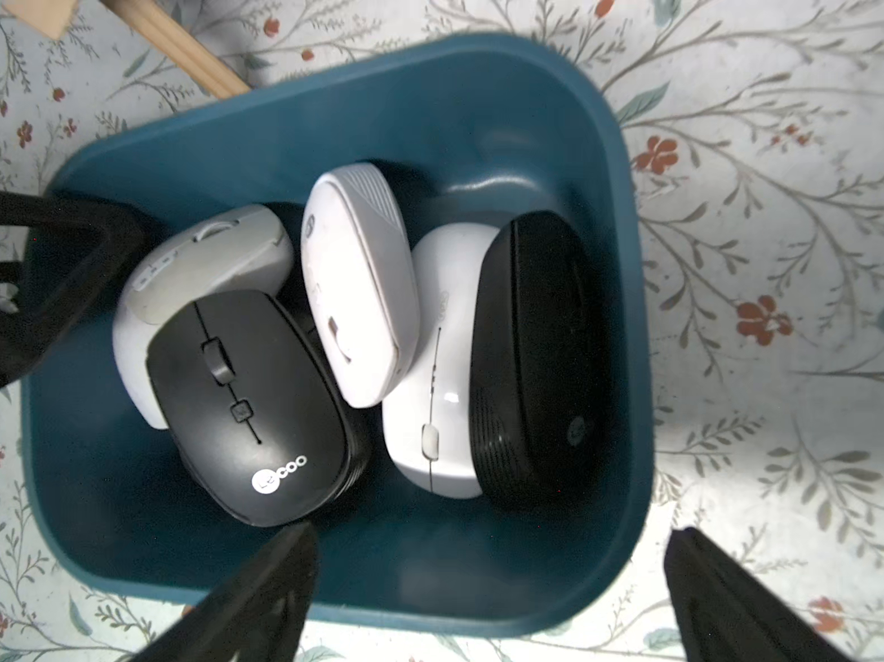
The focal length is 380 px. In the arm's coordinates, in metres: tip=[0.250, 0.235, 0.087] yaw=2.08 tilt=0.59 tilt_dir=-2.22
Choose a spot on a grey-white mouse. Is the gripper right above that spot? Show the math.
Grey-white mouse: at (205, 262)
Where the gripper would land: (520, 503)
Offset right in the image ≈ -0.135 m
Offset up in the image ≈ 0.081 m
Image right, in the arm's axes = (cos(yaw), sin(yaw)) = (cos(2.08), sin(2.08)) = (-0.487, 0.873)
Image up, in the arm's axes = (-sin(yaw), cos(yaw)) = (-0.873, -0.487)
Move = offset right × image right + offset up × image up = -0.135 × (-0.487, 0.873) + 0.081 × (-0.873, -0.487) = (-0.005, -0.157) m
New position = tip + move = (0.250, 0.235) + (-0.005, -0.157) = (0.245, 0.078) m
Length of the move = √((-0.005)² + (-0.157)²) = 0.157 m
Lined up (within 0.02 m)? 0.157 ≥ 0.02, so no
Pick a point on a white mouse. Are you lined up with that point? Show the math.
White mouse: at (439, 379)
Where the gripper would land: (520, 503)
Offset right in the image ≈ -0.035 m
Offset up in the image ≈ 0.037 m
Image right, in the arm's axes = (cos(yaw), sin(yaw)) = (cos(2.08), sin(2.08)) = (-0.487, 0.873)
Image up, in the arm's axes = (-sin(yaw), cos(yaw)) = (-0.873, -0.487)
Move = offset right × image right + offset up × image up = -0.035 × (-0.487, 0.873) + 0.037 × (-0.873, -0.487) = (-0.015, -0.049) m
New position = tip + move = (0.250, 0.235) + (-0.015, -0.049) = (0.235, 0.186) m
Length of the move = √((-0.015)² + (-0.049)²) = 0.051 m
Lined up (within 0.02 m)? 0.051 ≥ 0.02, so no
